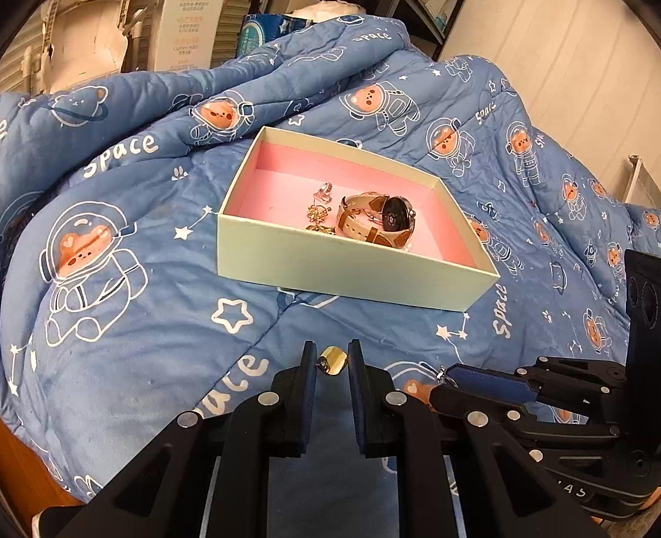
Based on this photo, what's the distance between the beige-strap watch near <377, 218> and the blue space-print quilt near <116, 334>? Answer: 23.0 cm
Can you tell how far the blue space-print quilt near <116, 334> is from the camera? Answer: 10.2 cm
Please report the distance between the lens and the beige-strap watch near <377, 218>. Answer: 25.0 cm
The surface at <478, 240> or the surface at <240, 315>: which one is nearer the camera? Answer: the surface at <240, 315>
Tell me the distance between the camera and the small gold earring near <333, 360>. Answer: 12.3 cm
